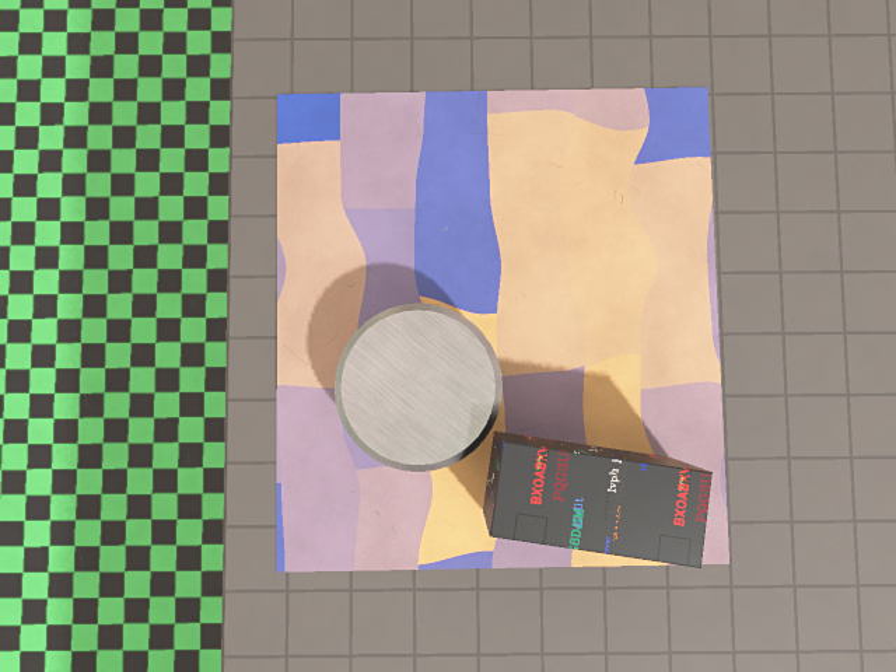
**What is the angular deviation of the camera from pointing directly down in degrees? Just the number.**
4

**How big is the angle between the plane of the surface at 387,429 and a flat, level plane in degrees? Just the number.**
0

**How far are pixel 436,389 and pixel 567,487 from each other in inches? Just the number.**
3

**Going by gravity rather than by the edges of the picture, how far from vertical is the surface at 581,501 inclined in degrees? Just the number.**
90

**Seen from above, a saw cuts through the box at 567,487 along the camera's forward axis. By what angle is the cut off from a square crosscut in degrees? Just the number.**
8

